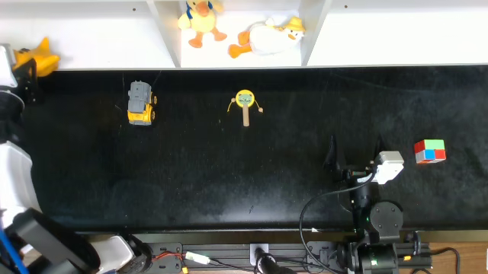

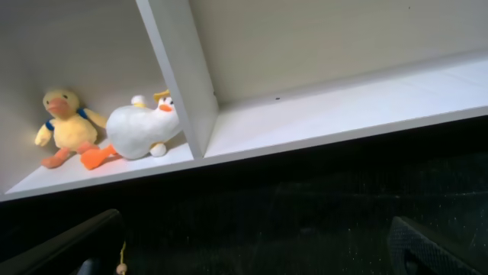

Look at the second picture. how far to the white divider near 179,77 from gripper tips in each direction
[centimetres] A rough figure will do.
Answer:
Left 8 cm / up 0 cm / forward 21 cm.
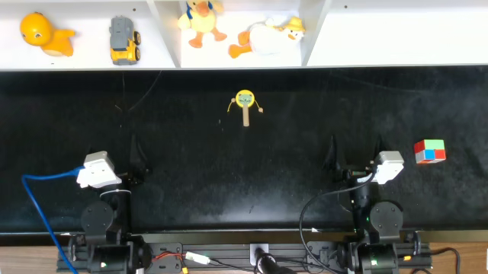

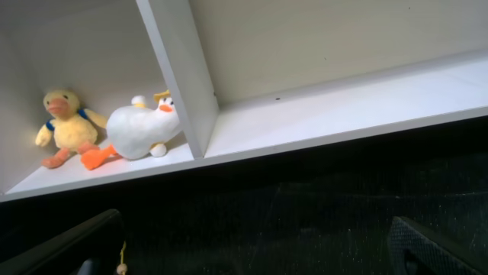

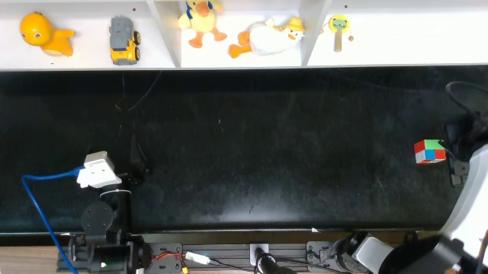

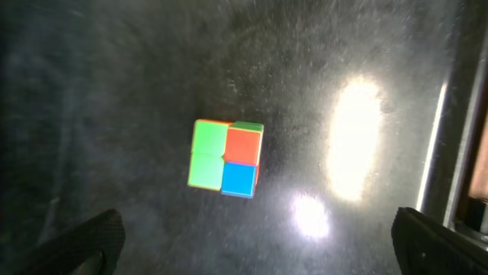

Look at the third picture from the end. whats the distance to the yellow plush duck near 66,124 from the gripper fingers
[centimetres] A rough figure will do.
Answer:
About 44 cm.
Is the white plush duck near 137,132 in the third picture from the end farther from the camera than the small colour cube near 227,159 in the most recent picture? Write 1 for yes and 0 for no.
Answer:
1
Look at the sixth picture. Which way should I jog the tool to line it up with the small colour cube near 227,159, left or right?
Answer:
Left.
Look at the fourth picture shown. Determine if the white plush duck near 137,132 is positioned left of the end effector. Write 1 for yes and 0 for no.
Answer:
1
